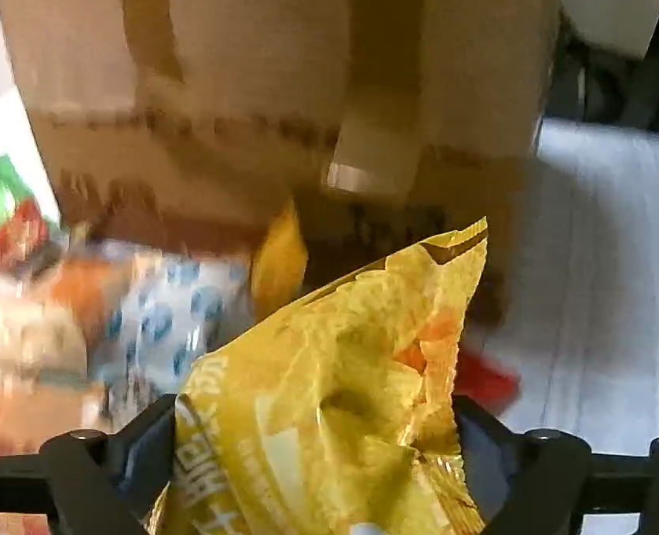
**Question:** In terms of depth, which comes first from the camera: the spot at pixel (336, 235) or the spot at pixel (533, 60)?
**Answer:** the spot at pixel (533, 60)

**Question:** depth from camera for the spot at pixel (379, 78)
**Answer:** 22.1cm

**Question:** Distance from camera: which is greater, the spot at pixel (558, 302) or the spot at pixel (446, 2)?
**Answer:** the spot at pixel (558, 302)

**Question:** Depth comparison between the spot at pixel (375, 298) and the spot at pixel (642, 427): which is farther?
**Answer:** the spot at pixel (642, 427)

